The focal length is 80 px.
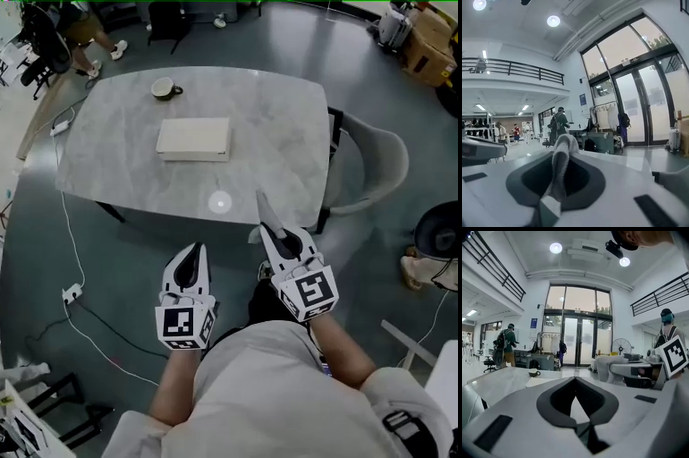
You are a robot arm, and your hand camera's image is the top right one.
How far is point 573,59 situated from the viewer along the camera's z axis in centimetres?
347.8

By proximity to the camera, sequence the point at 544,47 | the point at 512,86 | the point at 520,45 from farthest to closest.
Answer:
the point at 544,47, the point at 520,45, the point at 512,86

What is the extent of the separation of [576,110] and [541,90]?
5.545 feet

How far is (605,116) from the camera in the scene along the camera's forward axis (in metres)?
2.877

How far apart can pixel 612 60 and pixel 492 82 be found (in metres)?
4.187

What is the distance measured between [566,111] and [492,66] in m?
3.555

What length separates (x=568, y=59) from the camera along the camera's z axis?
3.693 metres

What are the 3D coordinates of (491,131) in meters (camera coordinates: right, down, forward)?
(-2.808, 0.647, 1.705)

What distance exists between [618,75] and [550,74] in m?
2.759

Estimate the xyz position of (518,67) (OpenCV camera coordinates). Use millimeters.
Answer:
(-2113, -1830, 2224)

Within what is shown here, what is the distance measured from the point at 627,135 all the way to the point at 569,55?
441.5cm

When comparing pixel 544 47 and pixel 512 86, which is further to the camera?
pixel 544 47

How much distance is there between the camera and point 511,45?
82.44 inches

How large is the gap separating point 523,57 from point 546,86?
1.780 meters

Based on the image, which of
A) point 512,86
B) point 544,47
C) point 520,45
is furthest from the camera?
point 544,47

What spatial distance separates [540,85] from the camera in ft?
8.873

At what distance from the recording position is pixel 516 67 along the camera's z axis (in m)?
2.163

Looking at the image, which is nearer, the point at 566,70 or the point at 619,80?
the point at 619,80

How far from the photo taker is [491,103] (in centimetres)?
269.2

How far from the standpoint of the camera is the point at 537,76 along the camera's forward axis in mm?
2876

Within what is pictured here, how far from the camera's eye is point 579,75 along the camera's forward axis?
3296 mm

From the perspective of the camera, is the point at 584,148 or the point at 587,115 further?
the point at 587,115

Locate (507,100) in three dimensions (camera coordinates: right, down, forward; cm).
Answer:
(-340.1, -69.3, 303.2)
